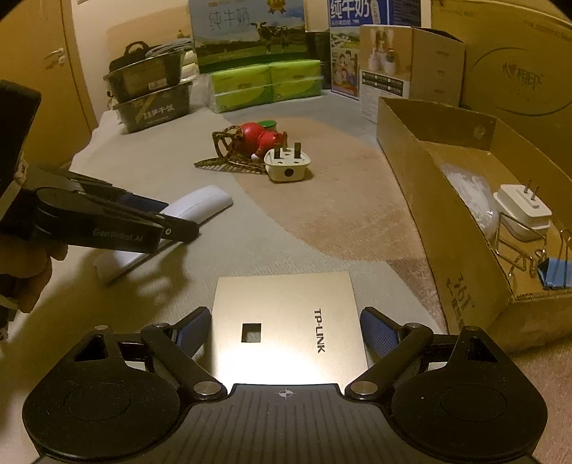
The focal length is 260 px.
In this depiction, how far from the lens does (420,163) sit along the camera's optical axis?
18.8 centimetres

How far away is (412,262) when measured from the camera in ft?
0.610

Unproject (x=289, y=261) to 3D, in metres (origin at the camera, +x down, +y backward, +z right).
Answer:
(0.011, -0.197, 0.003)

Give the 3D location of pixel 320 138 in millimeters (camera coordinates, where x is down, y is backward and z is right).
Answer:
(-158, -367, 51)

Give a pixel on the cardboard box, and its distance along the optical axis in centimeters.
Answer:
(411, 149), 20.8 centimeters

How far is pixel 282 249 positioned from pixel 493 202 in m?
0.196

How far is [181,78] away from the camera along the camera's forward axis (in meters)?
0.534

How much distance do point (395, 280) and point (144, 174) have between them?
34.7 cm

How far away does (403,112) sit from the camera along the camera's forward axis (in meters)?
0.324

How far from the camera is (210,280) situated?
188 millimetres

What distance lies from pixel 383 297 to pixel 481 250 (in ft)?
0.247

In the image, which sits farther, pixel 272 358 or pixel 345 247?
pixel 345 247

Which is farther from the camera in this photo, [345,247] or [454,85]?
[454,85]

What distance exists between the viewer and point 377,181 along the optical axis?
0.270 meters

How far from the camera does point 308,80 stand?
543mm

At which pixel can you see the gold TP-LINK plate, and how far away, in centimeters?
(286,321), 13.1 centimeters

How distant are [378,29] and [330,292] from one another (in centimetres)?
41.4

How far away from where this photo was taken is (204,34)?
0.436 metres
